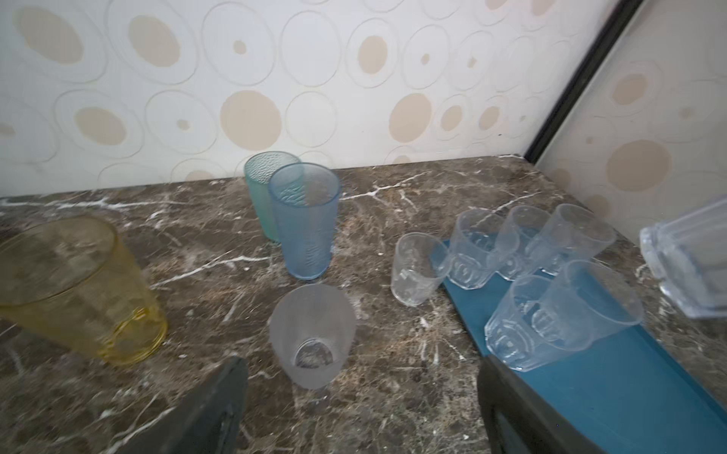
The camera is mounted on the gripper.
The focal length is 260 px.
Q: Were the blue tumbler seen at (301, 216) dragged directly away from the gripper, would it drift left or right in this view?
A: left
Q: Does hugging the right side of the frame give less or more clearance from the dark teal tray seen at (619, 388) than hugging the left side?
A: less
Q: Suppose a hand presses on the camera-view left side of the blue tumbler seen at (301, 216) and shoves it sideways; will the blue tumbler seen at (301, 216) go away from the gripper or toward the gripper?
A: toward the gripper
